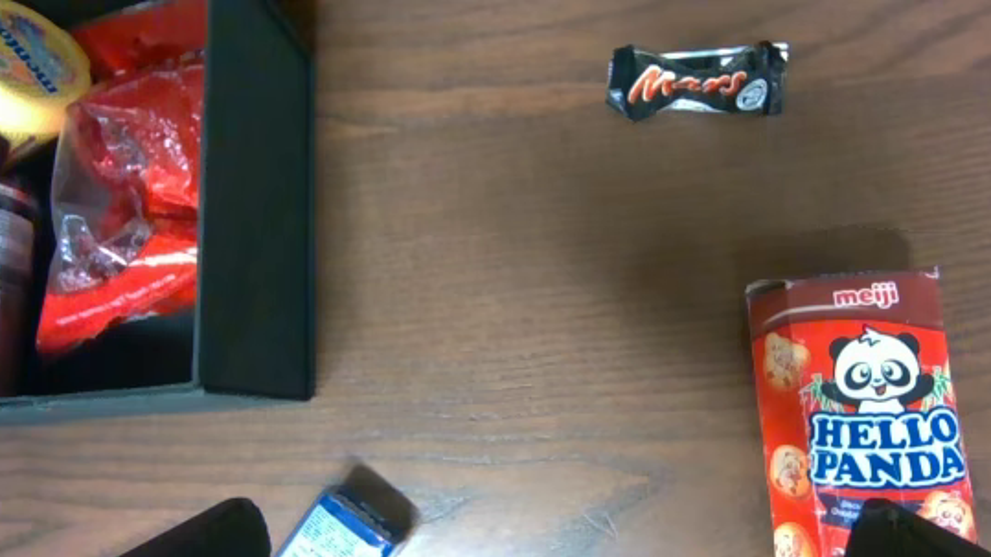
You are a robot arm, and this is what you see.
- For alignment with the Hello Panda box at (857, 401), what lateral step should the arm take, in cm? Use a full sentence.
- The left-right offset of the Hello Panda box at (857, 401) with respect to the end effector is 11.2 centimetres to the right.
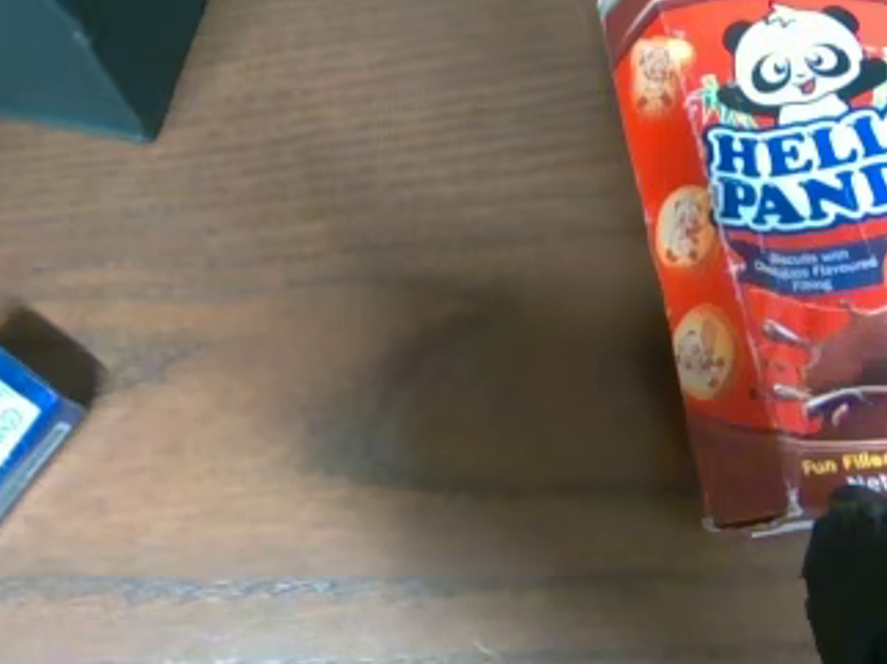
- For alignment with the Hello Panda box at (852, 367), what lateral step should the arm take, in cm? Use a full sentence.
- The left-right offset of the Hello Panda box at (852, 367) with respect to the end effector is 10.2 centimetres to the right.
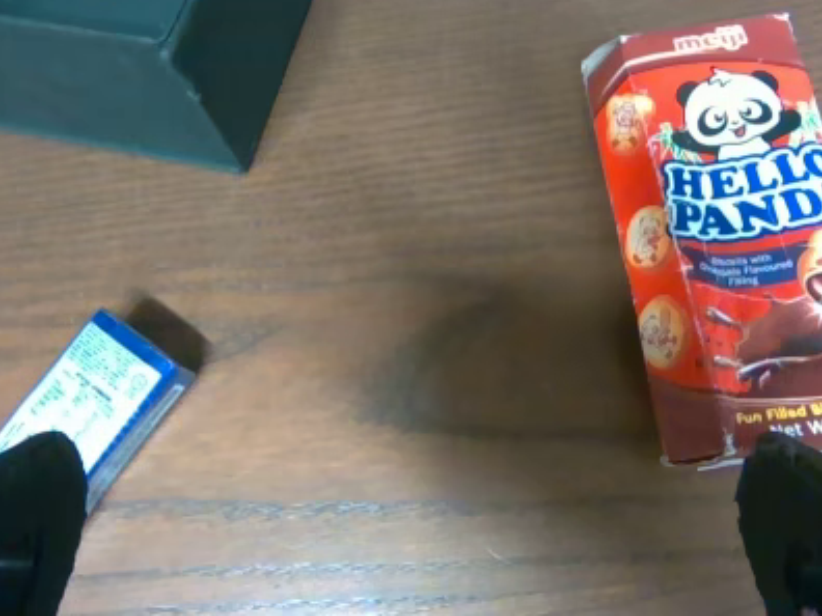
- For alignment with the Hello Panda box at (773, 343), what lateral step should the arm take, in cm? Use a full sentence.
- The left-right offset of the Hello Panda box at (773, 343) with respect to the end effector is 10.2 centimetres to the right.
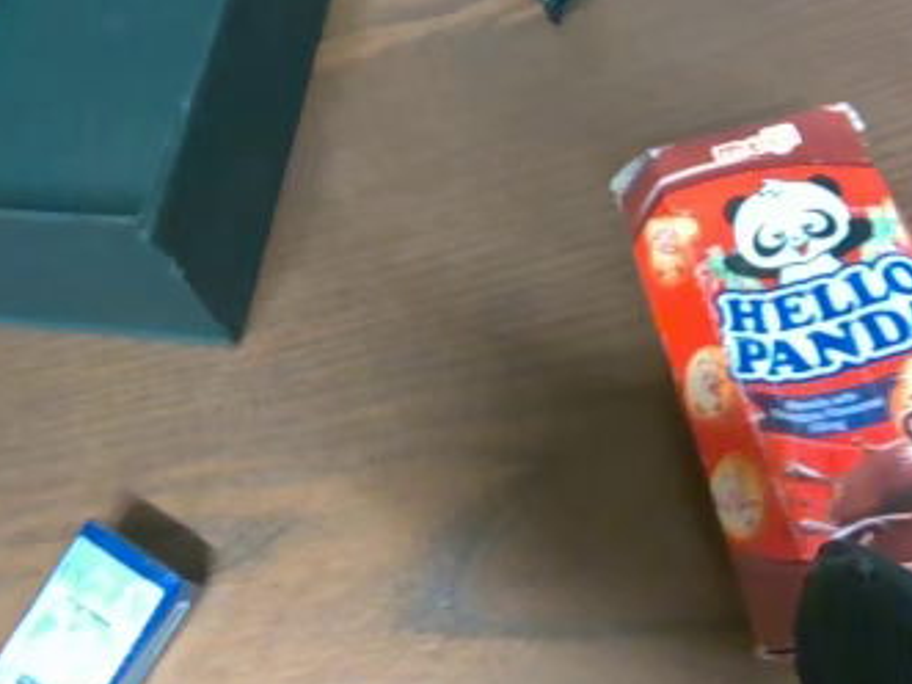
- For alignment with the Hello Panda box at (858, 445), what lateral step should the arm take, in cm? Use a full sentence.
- The left-right offset of the Hello Panda box at (858, 445) with respect to the end effector is 12.2 centimetres to the right.
